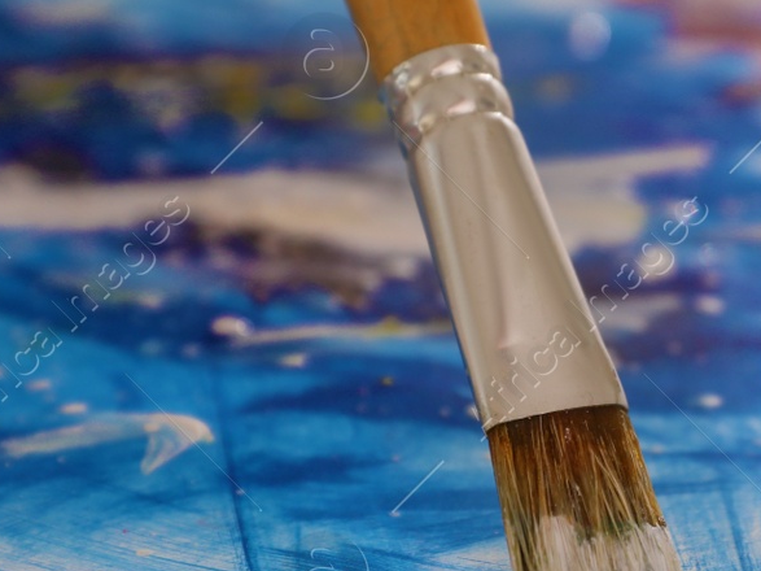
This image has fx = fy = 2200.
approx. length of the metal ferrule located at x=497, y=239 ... 46mm
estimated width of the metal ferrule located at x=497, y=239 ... 16mm
